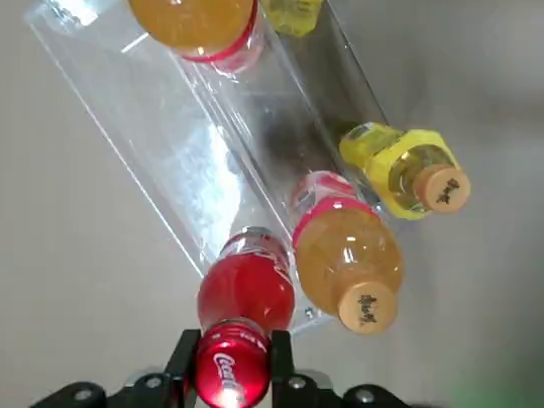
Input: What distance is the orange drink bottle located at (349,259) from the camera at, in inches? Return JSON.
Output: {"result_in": 8.8}
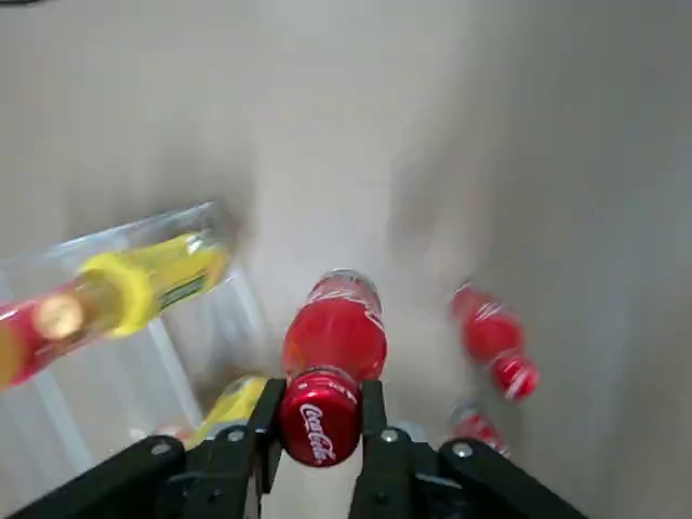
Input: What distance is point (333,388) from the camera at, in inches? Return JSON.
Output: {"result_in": 5.1}
